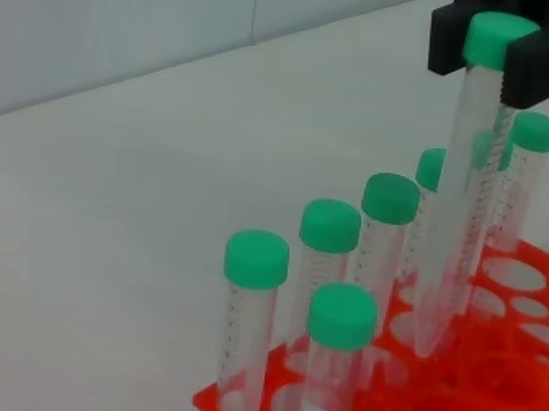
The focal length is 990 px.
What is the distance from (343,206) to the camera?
0.355 metres

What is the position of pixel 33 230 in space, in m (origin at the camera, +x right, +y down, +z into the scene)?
(-0.128, 0.013, 0.531)

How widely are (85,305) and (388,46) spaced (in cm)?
46.5

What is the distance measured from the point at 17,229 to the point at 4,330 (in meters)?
0.086

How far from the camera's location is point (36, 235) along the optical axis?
0.529m

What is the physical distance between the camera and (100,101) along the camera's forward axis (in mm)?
681

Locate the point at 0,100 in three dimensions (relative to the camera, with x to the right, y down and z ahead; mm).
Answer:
(-176, -68, 640)

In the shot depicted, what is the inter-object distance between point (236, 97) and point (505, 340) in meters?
0.352

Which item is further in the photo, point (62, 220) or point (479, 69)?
point (62, 220)

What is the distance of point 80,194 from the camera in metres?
0.570

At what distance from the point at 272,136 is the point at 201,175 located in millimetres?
82

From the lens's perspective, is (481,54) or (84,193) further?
(84,193)

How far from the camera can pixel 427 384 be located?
1.283ft

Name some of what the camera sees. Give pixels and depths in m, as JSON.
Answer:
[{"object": "test tube", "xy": [464, 196], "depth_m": 0.358}]

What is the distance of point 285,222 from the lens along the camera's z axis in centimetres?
57.7

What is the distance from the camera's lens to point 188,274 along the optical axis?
51.8 cm

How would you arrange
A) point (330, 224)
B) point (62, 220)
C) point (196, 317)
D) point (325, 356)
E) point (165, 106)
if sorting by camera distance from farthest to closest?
1. point (165, 106)
2. point (62, 220)
3. point (196, 317)
4. point (330, 224)
5. point (325, 356)

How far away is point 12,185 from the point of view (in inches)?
22.34
